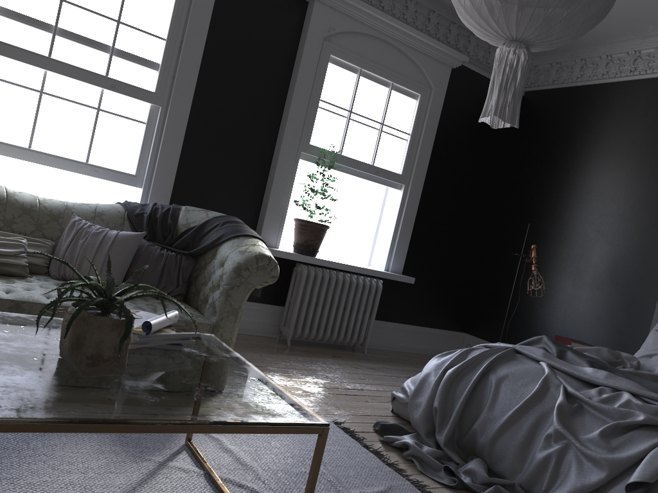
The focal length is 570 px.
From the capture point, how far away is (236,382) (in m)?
2.09

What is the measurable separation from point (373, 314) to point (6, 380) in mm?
4716

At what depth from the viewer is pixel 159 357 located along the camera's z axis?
2.17 m

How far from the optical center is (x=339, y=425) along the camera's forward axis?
3.62m

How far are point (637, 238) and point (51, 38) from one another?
18.4 ft

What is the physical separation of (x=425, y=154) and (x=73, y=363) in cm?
522

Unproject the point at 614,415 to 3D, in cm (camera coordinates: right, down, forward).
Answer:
(148, 81, 294)

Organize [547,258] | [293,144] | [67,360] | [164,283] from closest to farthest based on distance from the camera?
[67,360] < [164,283] < [293,144] < [547,258]

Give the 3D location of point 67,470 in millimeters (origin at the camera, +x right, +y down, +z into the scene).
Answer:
(-1050, 854, 2290)

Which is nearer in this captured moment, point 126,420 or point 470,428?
point 126,420

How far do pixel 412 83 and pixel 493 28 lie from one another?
12.1 feet

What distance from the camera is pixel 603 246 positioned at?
238 inches

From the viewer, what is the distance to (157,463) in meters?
2.53

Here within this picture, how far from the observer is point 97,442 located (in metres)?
2.59

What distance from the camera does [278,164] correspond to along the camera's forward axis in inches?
216

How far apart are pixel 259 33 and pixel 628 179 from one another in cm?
403

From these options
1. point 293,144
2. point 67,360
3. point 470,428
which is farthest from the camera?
point 293,144

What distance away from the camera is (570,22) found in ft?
8.16

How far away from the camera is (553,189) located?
6675 mm

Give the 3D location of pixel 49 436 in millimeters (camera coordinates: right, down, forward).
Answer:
(-1247, 798, 2538)

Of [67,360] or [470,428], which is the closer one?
[67,360]

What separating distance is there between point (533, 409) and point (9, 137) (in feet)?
13.8

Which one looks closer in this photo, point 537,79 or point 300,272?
point 300,272
